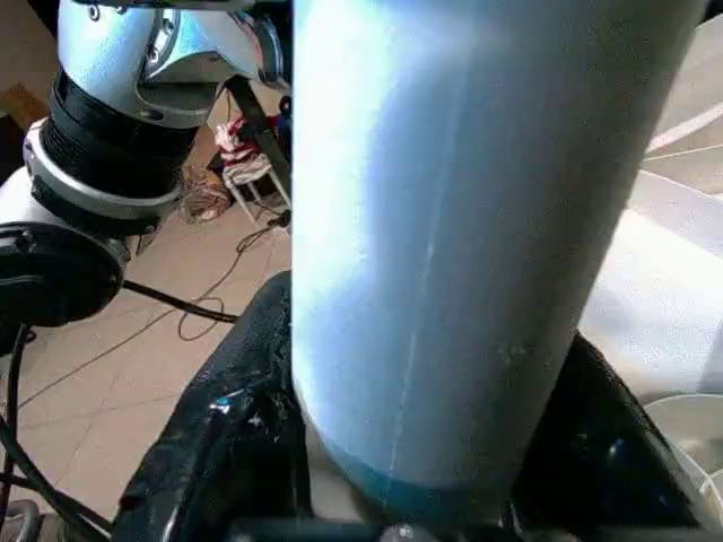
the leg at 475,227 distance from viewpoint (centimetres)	4.9
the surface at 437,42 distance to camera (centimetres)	4.2
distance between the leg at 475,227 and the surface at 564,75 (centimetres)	1.7
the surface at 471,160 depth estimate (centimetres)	4.6
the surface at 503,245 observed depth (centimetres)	5.0
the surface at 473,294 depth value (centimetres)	5.2
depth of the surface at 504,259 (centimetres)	5.0
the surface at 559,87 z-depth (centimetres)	4.2
